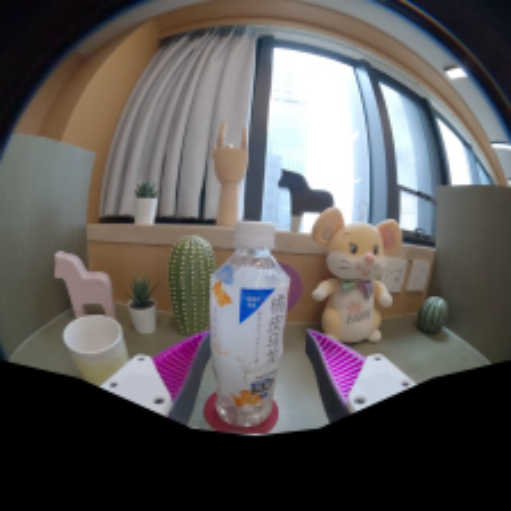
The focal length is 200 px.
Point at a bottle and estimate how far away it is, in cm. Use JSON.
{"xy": [249, 293], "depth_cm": 12.7}
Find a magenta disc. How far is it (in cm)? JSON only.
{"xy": [211, 416], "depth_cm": 16.8}
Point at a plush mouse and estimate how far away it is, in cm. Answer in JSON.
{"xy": [357, 252], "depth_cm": 31.4}
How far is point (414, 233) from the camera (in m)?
0.94
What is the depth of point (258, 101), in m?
0.78
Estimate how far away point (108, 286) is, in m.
0.31
